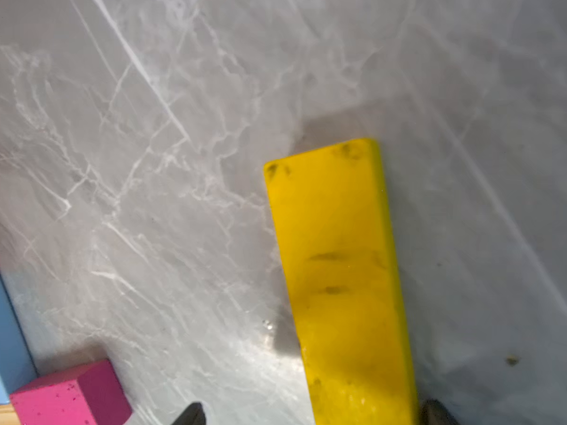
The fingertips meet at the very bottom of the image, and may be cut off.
Please tell me if, in the camera image, the end effector must shift up or down to be aimed at the yellow brick. up
depth of the yellow brick
[inches] 3.3 in
